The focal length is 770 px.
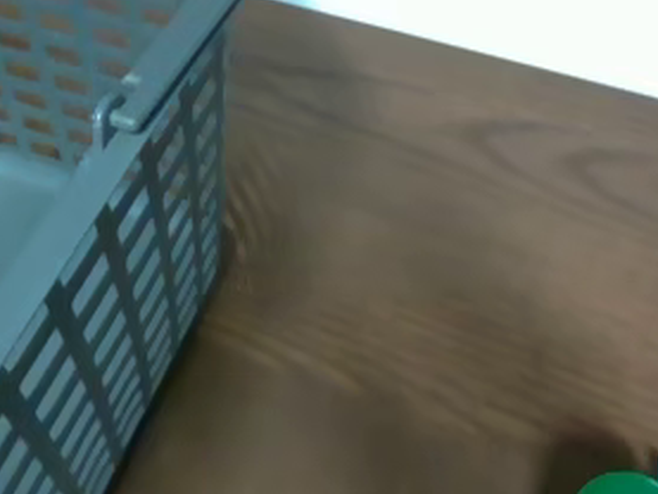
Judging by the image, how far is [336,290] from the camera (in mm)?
548

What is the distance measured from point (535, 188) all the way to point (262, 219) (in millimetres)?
214

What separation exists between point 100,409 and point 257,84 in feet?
1.222

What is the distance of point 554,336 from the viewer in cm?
53.0

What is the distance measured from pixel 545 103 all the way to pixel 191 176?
15.28 inches

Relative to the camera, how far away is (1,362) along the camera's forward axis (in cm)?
21.1

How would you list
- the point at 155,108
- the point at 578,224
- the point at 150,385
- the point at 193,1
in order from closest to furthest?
the point at 155,108 < the point at 193,1 < the point at 150,385 < the point at 578,224

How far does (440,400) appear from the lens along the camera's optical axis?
50.2cm

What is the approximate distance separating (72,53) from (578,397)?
386 millimetres

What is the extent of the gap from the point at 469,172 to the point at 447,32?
0.505 feet

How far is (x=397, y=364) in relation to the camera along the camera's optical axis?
51.6 centimetres

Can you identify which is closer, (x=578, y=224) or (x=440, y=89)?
(x=578, y=224)

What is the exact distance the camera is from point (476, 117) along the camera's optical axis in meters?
0.647

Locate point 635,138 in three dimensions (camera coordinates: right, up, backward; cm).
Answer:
(25.2, 8.9, -63.6)

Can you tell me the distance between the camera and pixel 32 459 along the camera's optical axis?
0.302m

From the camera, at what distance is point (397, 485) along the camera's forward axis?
469 mm

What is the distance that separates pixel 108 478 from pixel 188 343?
0.118 metres

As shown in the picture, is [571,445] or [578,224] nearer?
[571,445]

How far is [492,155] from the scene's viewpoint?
623mm

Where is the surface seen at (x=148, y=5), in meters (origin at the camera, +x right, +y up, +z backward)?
(-0.095, 0.127, -0.408)

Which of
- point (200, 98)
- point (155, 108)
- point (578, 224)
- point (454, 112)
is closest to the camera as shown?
point (155, 108)

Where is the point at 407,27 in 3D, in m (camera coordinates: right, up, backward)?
(0.071, 0.199, -0.704)

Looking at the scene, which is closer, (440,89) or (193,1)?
(193,1)
